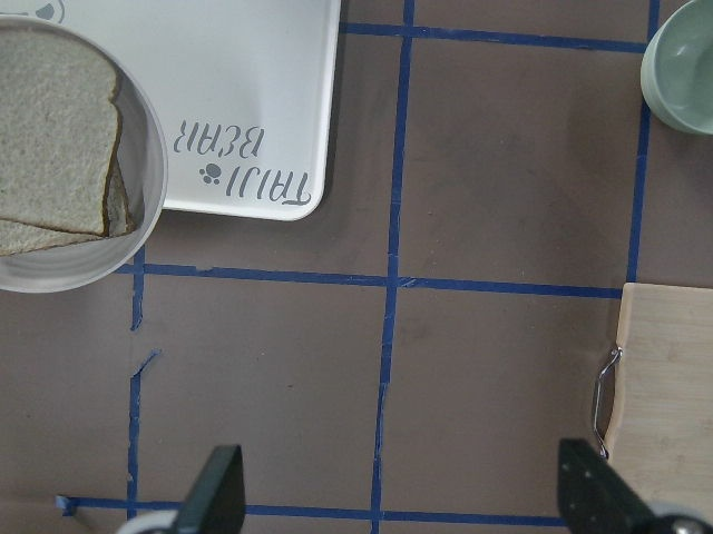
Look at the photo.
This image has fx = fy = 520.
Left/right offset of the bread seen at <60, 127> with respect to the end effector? Left 20.6 centimetres
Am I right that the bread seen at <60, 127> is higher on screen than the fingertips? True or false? True
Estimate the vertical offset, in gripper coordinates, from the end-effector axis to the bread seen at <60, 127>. Up 12.8 centimetres
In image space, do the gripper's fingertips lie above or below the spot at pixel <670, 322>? Below
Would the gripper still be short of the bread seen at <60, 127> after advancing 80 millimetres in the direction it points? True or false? True
